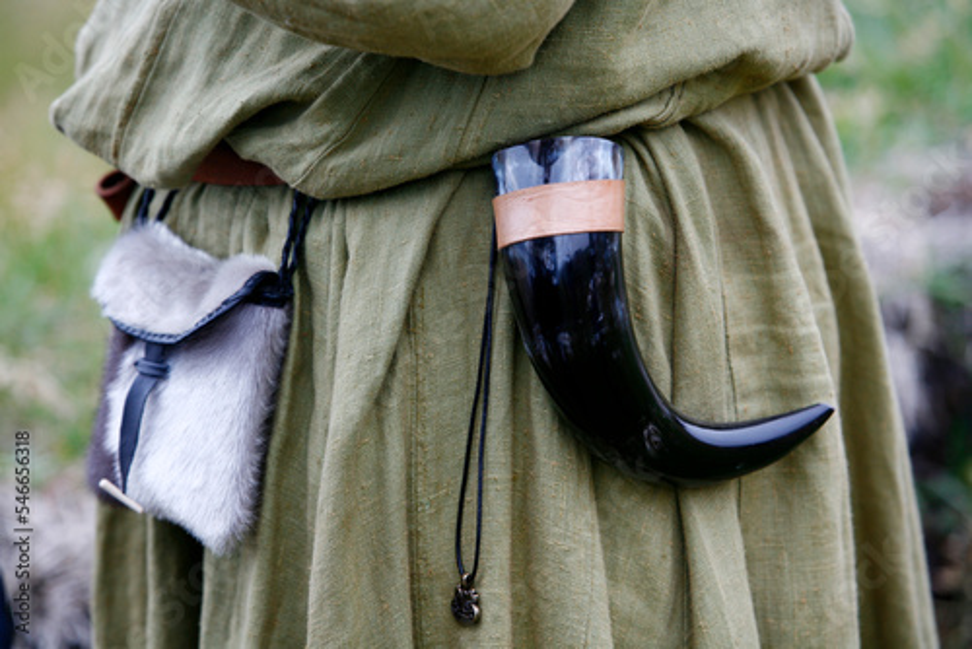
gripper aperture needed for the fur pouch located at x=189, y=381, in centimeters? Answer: 10.3
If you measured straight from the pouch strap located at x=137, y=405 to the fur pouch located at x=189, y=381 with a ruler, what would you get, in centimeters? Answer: 3.9
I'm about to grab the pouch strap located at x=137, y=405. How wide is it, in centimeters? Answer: 1.2
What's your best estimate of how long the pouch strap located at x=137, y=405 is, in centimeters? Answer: 9.3
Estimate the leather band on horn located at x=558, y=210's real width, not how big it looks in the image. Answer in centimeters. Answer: 2.7
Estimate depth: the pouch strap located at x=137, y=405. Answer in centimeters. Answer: 69.3
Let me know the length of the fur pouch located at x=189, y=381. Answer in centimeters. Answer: 18.6
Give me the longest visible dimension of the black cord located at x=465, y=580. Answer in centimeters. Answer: 21.4
